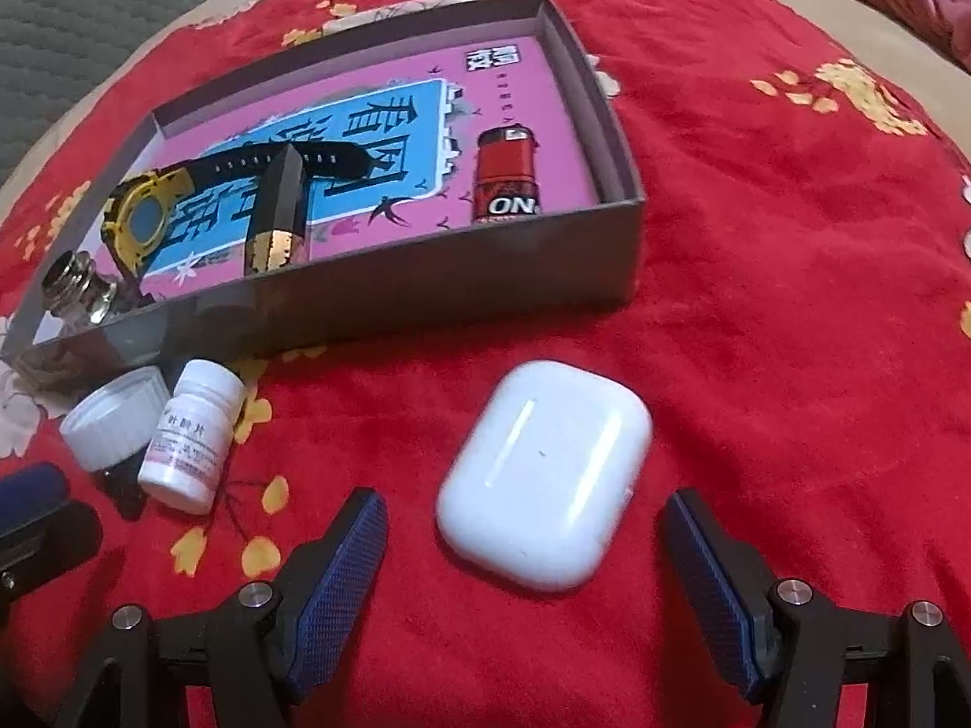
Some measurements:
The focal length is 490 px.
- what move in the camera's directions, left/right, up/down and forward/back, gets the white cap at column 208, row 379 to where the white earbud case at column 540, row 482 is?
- Right: 10.6 cm, down: 2.3 cm, back: 2.1 cm
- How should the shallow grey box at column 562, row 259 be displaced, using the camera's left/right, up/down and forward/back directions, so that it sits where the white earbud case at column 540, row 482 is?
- Left: 0.7 cm, down: 5.7 cm, back: 2.2 cm
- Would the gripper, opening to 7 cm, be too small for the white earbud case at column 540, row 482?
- Nope
